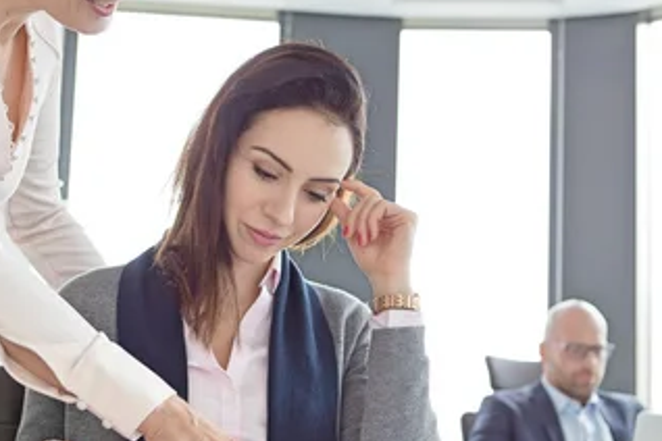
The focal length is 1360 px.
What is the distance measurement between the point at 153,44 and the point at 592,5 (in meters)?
2.01

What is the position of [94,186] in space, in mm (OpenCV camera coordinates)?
(-1046, -151, 6039)

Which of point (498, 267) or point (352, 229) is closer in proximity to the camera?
point (352, 229)

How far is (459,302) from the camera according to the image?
604cm

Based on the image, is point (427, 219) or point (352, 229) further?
point (427, 219)

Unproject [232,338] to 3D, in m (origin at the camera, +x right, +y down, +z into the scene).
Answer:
(-0.14, 0.16, 1.88)

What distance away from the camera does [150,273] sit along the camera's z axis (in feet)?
6.16

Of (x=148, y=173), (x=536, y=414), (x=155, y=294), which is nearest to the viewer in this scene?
(x=155, y=294)

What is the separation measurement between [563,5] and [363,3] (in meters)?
0.91

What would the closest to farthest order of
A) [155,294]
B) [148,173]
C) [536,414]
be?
1. [155,294]
2. [536,414]
3. [148,173]

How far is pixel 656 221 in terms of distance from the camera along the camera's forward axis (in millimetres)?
6003

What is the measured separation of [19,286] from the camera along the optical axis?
1168 mm

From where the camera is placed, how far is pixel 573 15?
6.29 meters

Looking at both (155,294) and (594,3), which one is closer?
(155,294)

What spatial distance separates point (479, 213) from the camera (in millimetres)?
6159

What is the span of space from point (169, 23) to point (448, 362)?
202 centimetres

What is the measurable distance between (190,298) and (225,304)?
6 cm

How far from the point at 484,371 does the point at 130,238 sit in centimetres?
167

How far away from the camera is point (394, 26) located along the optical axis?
635 cm

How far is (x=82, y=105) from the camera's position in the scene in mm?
6109

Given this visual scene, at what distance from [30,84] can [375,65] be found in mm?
4784

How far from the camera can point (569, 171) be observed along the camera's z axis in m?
6.13

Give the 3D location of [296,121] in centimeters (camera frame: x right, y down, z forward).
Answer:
(-5, -14, 194)
